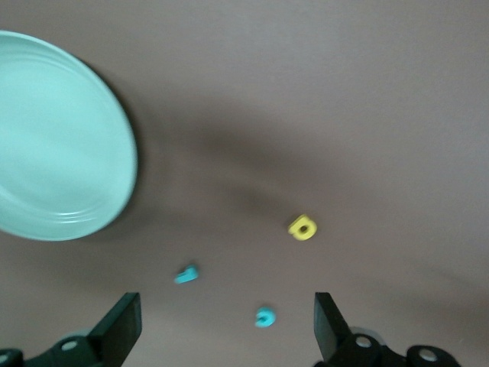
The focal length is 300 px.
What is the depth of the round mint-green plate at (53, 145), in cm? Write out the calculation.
True size ≈ 18.4 cm
Edges: (68, 53), (68, 239)
Size in the image = 239 − 53 = 186 px
Depth = focal length × true size ÷ size in the image = 300 × 18.4 ÷ 186 = 29.7 cm
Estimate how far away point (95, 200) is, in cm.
31.5
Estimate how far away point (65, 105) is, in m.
0.28
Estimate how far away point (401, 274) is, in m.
0.36
